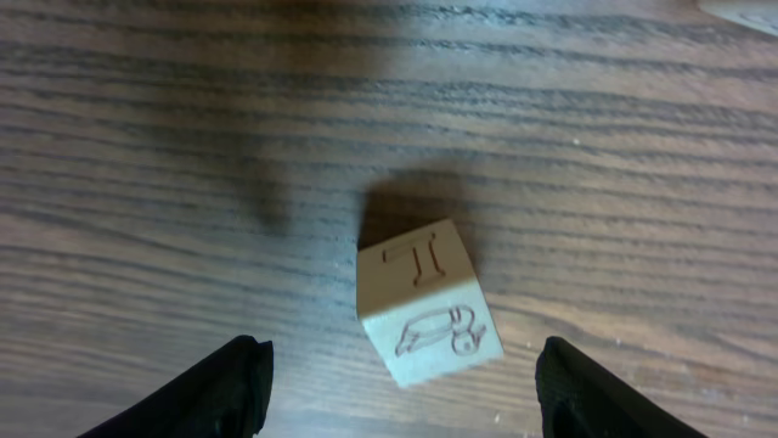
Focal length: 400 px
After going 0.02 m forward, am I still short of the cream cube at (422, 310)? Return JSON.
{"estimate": false}

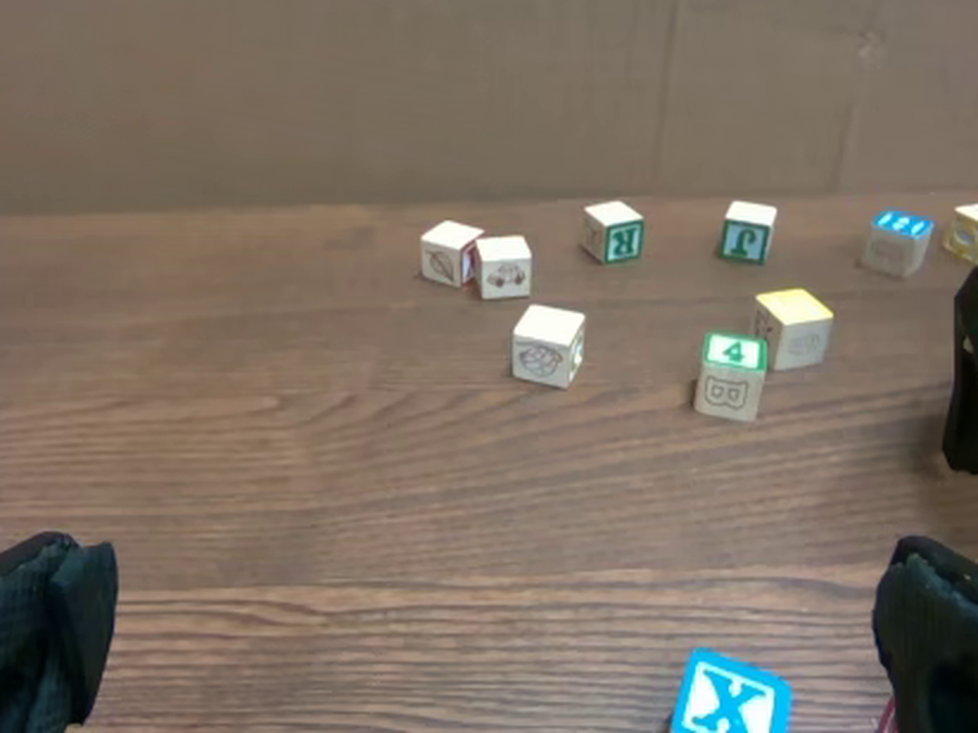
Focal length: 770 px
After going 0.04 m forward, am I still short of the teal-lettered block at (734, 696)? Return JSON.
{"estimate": true}

